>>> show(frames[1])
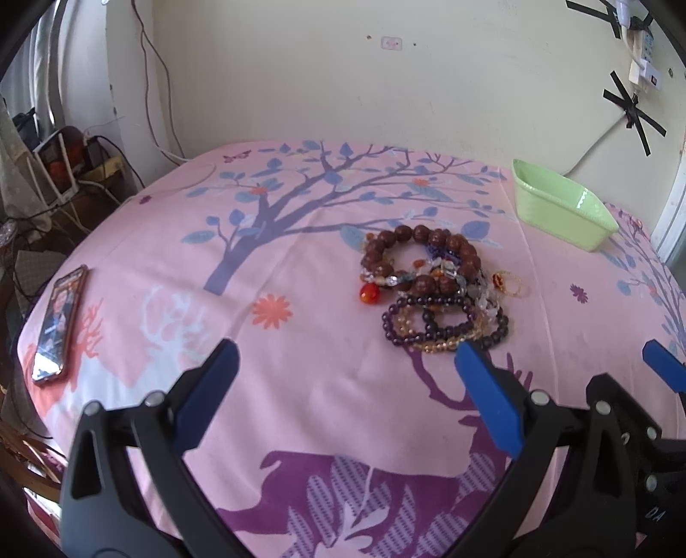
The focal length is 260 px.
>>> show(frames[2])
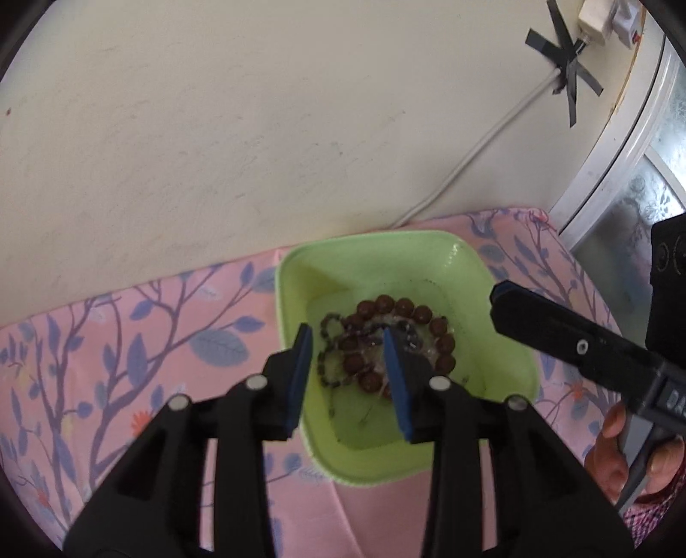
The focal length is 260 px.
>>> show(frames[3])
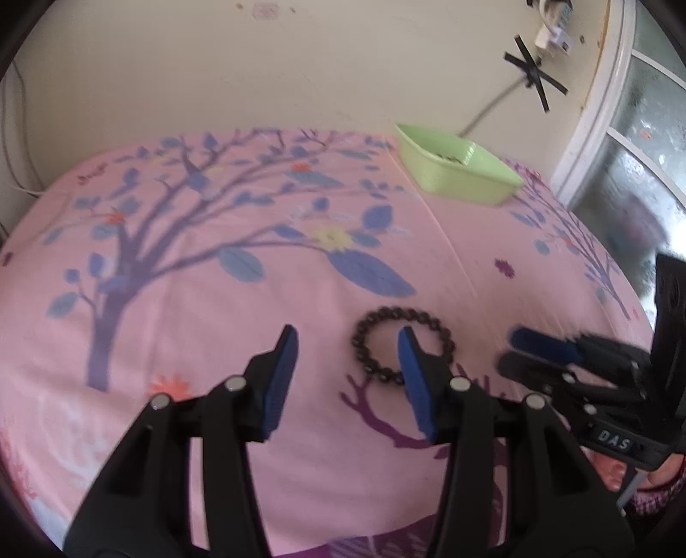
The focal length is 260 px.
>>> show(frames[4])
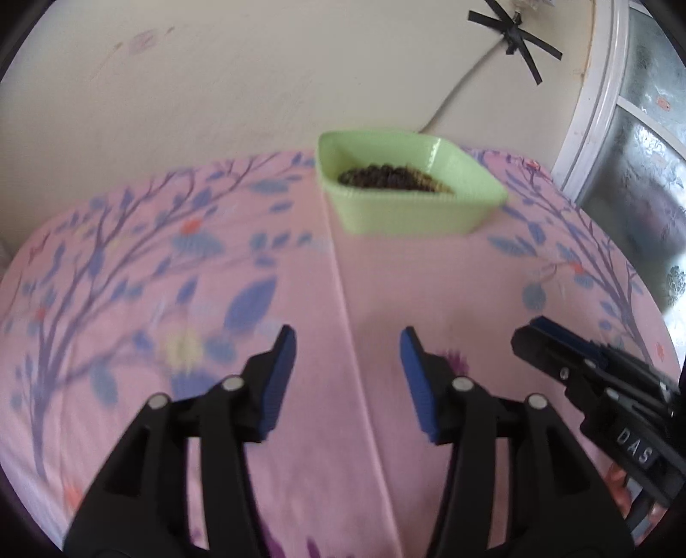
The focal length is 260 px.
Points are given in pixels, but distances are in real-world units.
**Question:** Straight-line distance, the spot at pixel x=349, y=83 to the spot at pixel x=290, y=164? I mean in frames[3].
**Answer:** about 0.180 m

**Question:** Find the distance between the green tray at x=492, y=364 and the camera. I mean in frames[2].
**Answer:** about 0.191 m

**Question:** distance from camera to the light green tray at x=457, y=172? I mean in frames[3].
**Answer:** about 0.279 m

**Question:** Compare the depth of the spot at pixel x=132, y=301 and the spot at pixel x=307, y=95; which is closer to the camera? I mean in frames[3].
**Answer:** the spot at pixel x=132, y=301

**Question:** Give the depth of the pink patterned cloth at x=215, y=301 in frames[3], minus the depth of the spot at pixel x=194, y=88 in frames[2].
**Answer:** 0.061 m

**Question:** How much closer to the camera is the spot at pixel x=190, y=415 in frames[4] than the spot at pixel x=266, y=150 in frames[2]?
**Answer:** 0.091 m

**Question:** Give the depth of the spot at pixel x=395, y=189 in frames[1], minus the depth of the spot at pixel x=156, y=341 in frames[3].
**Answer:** 0.204 m

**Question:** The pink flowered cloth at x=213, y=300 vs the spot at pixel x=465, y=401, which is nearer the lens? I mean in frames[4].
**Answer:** the spot at pixel x=465, y=401

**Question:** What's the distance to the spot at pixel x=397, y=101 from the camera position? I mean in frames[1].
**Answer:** about 0.393 m

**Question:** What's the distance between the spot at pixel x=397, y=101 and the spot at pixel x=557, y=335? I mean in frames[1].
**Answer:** about 0.430 m

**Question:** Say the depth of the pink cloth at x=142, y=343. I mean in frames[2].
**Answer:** about 0.177 m

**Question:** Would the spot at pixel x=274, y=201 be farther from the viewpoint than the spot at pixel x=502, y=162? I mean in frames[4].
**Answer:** no

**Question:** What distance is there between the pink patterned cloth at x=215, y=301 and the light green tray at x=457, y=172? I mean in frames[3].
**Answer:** about 0.284 m

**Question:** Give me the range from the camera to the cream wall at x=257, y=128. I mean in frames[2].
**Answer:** about 0.140 m

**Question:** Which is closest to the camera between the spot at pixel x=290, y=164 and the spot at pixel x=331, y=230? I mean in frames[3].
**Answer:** the spot at pixel x=331, y=230

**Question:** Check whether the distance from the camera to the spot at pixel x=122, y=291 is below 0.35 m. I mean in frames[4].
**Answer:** yes

